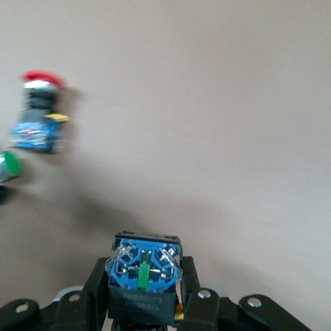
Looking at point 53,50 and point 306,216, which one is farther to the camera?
point 53,50

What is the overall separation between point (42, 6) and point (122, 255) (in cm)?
31.6

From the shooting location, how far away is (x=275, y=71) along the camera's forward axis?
253mm

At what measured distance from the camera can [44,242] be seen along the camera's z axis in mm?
266

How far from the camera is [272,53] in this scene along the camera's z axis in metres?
0.257

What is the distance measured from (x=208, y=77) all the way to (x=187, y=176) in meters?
0.095

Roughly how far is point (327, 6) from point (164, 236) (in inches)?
10.15

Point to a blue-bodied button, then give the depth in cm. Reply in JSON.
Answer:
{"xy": [145, 277], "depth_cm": 12.3}

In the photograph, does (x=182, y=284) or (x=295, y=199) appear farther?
(x=295, y=199)

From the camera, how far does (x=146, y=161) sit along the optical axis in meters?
0.261

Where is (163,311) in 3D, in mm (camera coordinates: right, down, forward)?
(-1, 63, 120)

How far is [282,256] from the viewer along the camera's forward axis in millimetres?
225

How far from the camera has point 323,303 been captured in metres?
0.213

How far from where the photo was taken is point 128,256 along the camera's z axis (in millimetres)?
133

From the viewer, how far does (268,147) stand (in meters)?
0.243

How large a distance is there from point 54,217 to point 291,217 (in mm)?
215

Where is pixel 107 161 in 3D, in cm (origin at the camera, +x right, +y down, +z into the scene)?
(-5.6, -0.3, 26.9)

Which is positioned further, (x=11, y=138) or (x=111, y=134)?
(x=11, y=138)
